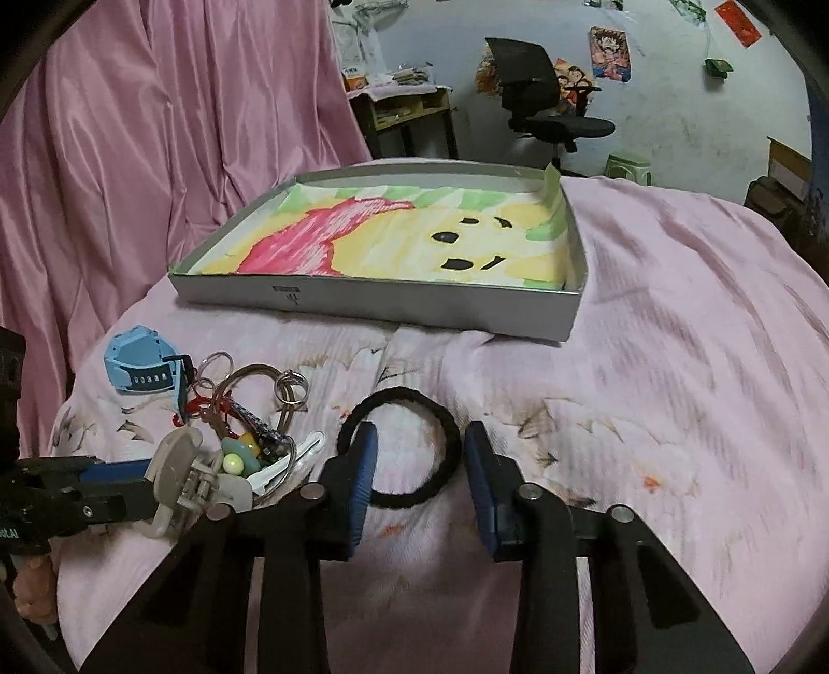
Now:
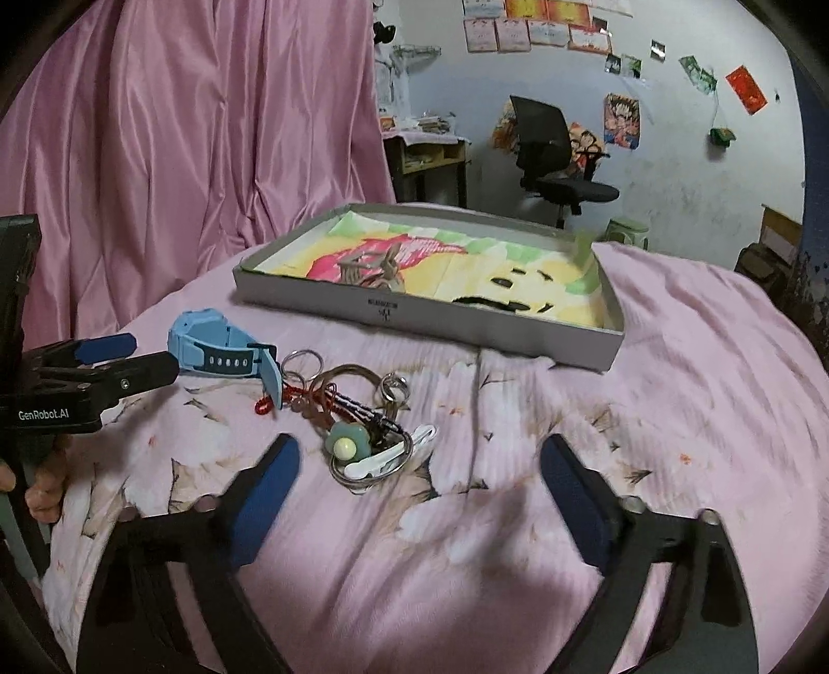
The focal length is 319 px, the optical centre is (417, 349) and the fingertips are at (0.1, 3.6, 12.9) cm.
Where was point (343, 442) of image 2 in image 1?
[230, 459]
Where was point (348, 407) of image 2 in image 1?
[243, 416]
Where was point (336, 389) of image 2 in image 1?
[232, 397]
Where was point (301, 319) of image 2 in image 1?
[226, 316]
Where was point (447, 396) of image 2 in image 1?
[342, 395]
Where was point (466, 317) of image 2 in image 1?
[373, 293]
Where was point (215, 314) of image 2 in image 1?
[142, 331]
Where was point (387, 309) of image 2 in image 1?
[292, 294]
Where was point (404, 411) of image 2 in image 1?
[301, 413]
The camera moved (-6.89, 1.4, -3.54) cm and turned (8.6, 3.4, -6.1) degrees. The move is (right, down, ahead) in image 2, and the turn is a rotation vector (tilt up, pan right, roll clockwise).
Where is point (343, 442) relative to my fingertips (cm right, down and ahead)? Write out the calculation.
In image 1: (230, 459)
Lens distortion: too large to triangulate
Depth by eye ≈ 15.2 cm
Right of the camera ≈ -3.7 cm
Down from the camera ≈ 4.6 cm
From the fingertips = (right, down, depth) - fingertips = (-3.7, 4.6, 15.2) - (0.1, 3.6, 12.9) = (-3.8, 1.0, 2.3) cm
Would closing now pinch that exact spot? no
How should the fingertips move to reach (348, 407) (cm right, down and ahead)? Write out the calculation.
In image 1: (243, 416)
Lens distortion: too large to triangulate
Depth by eye ≈ 17.3 cm
Right of the camera = (x - centre x) · depth / focal length = (348 - 417) · 17.3 / 319 = -3.7 cm
Down from the camera = (y - centre y) · depth / focal length = (407 - 349) · 17.3 / 319 = 3.1 cm
From the fingertips = (right, down, depth) - fingertips = (-3.7, 3.1, 17.3) - (0.1, 3.6, 12.9) = (-3.8, -0.5, 4.4) cm
Would closing now pinch that exact spot? no
